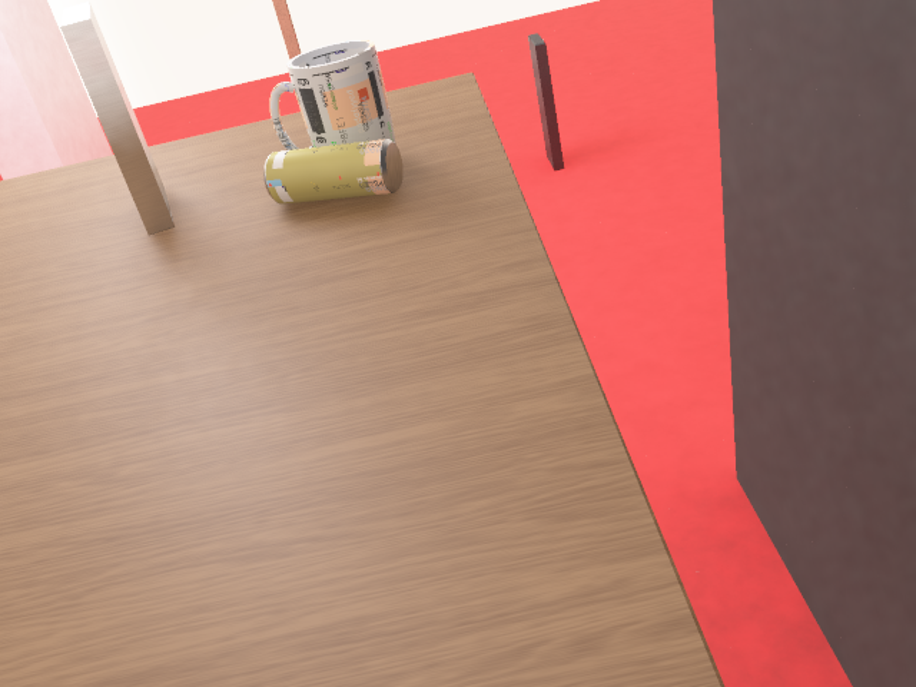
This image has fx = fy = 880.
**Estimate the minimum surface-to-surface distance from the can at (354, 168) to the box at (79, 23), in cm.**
11.1 cm.

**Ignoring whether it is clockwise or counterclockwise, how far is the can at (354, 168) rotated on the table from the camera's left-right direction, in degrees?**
14 deg.

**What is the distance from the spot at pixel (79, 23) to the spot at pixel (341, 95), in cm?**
24.8 cm.

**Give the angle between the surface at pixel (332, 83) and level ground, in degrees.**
90 deg.

